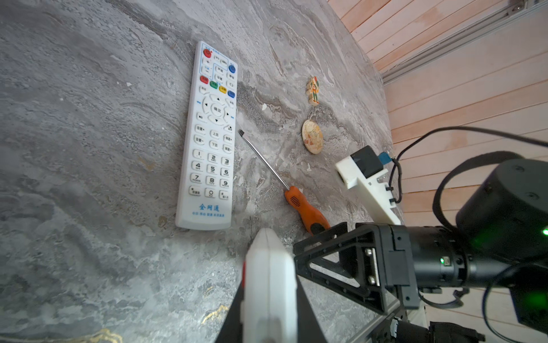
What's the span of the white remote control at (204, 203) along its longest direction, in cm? about 18 cm
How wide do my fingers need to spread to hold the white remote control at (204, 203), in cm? about 5 cm
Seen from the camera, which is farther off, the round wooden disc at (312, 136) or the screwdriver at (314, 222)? the round wooden disc
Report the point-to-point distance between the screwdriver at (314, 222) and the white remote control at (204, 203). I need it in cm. about 16 cm
